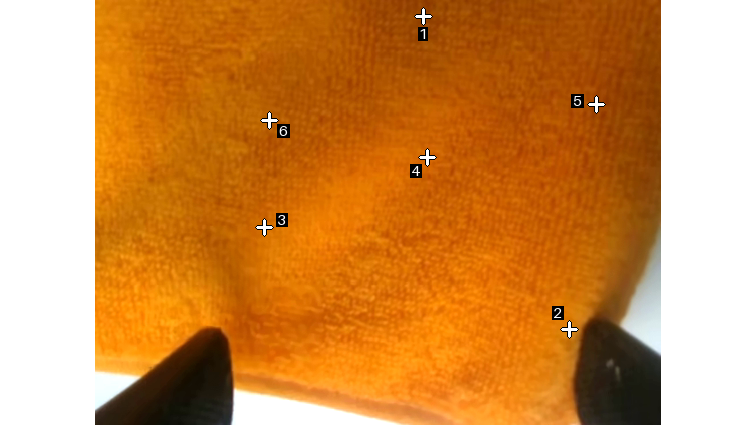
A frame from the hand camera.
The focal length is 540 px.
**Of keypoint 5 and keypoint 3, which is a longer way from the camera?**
keypoint 3

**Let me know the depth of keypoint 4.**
roughly 0.117 m

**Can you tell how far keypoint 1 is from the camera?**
roughly 0.108 m

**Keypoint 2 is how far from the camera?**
roughly 0.115 m

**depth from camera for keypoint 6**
roughly 0.118 m

